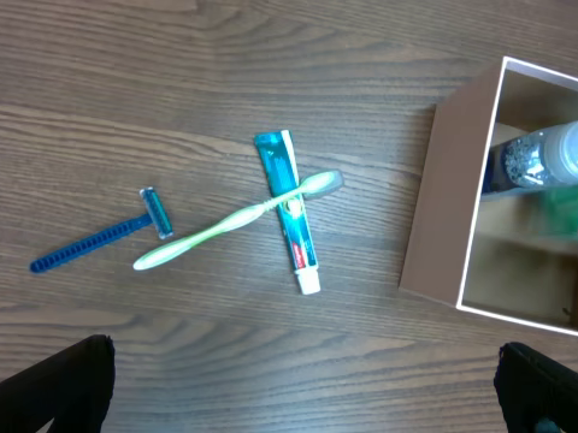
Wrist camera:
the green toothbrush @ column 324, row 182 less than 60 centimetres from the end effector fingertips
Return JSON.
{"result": true}

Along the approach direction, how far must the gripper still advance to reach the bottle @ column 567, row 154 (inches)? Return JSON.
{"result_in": 6.8}

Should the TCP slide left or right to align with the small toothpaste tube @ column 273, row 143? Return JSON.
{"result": "left"}

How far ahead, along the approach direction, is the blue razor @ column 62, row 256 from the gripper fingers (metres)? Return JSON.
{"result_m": 0.198}

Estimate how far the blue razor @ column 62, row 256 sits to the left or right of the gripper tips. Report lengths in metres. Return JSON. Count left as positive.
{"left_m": 0.199}

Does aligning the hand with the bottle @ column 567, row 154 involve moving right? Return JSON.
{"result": true}

